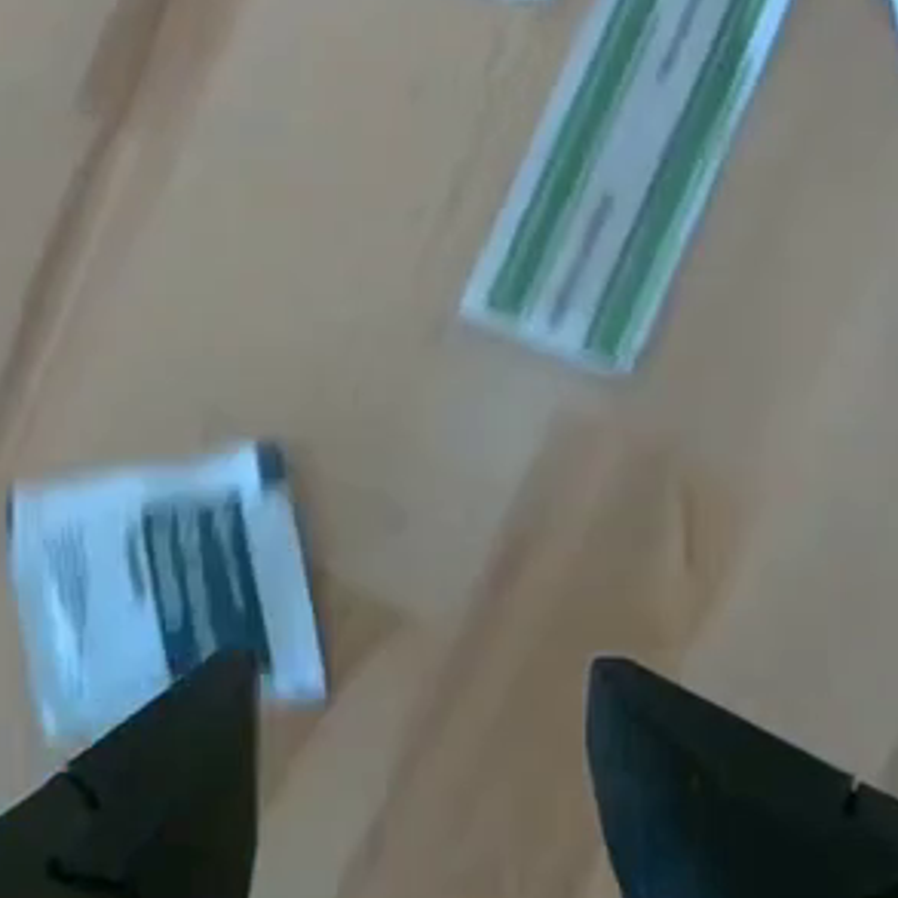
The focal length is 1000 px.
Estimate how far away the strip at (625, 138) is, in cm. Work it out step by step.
True size ~ 3.4 cm
Opposite edges: (551, 107), (715, 176)
Apparent size = sqrt((715 - 551)**2 + (176 - 107)**2) = 178 px
Depth = focal length * true size / apparent size = 1000 * 3.4 / 178 = 19.1 cm
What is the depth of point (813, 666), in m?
0.190
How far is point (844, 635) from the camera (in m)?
0.190
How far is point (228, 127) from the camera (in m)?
0.193
